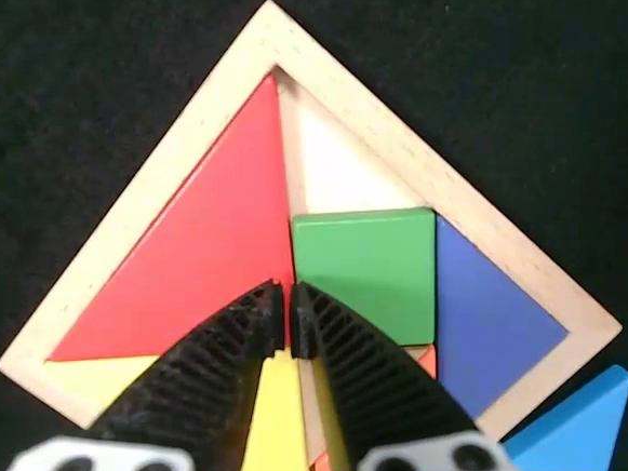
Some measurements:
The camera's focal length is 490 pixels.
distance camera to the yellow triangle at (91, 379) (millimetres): 140
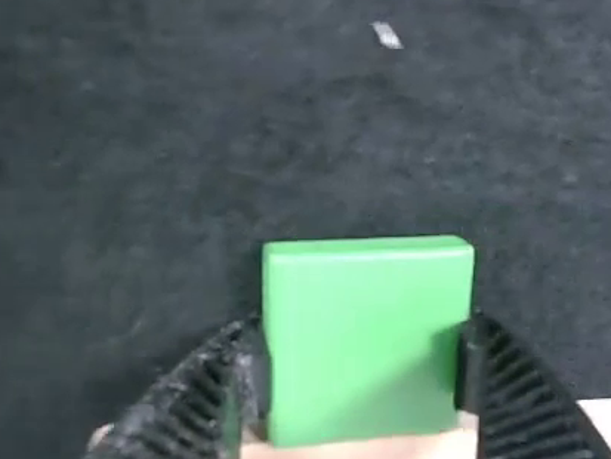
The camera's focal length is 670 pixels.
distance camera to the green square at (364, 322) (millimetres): 116
